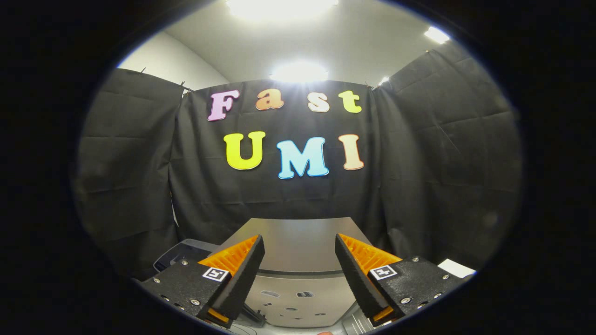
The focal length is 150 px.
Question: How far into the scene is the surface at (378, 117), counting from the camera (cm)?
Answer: 101.8 centimetres

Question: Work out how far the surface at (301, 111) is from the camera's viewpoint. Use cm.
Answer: 108.9 centimetres

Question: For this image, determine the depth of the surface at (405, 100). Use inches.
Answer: 27.6 inches

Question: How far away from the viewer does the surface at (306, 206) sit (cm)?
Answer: 105.0 centimetres

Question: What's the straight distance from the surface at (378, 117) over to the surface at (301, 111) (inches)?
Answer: 24.1 inches

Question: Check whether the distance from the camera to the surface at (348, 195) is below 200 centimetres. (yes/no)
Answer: Yes

